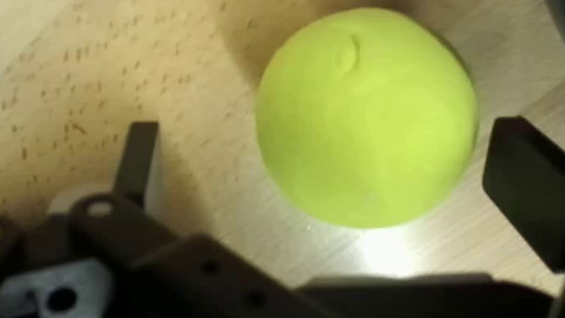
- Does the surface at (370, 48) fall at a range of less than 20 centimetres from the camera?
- yes
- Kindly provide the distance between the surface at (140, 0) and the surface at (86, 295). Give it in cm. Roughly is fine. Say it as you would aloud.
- ten centimetres
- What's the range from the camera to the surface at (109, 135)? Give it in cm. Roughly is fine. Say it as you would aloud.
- twenty centimetres
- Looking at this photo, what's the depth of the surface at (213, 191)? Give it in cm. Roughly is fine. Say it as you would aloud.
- twenty-two centimetres
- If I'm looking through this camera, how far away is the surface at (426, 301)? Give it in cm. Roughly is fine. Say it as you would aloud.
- nine centimetres
